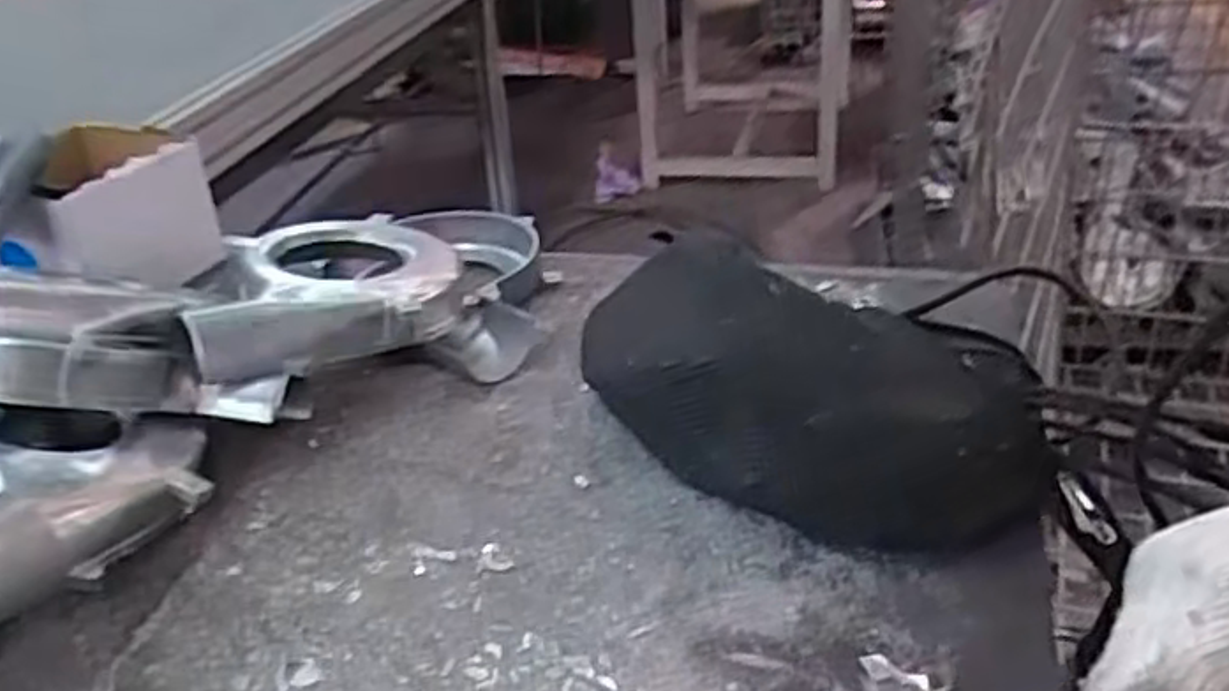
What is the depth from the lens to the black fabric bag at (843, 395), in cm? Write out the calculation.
Opposite edges: (588, 314), (1039, 503)
Real size parallel to the image plane ≈ 24.9 cm
Apparent size = √((1039 − 588)² + (503 − 314)²) = 489 px
Focal length ≈ 1080 px
Depth = focal length × real size ÷ apparent size = 1080 × 24.9 ÷ 489 = 55.0 cm
